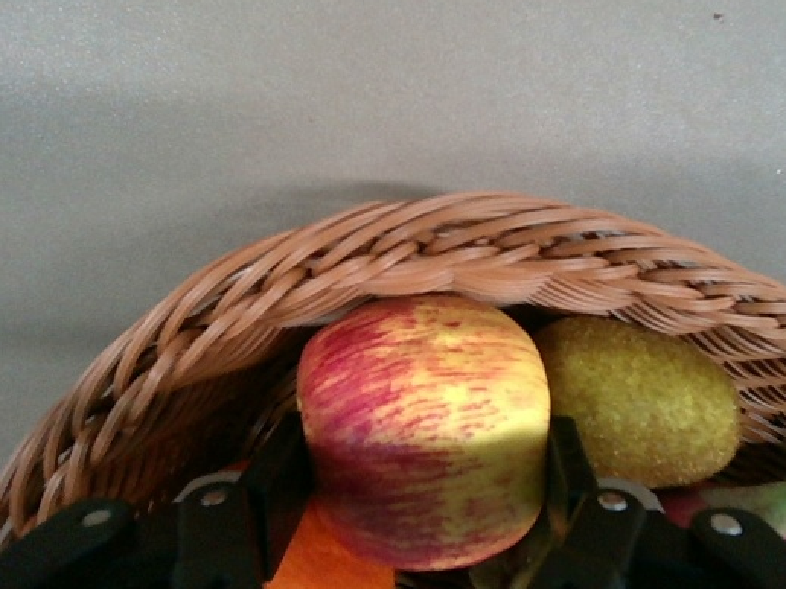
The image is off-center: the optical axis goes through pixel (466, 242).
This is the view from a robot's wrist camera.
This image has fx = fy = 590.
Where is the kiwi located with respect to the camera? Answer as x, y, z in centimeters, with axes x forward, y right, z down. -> (15.8, 4.9, 4.2)
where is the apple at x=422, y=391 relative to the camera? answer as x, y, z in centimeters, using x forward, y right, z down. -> (13.1, -1.0, 3.3)
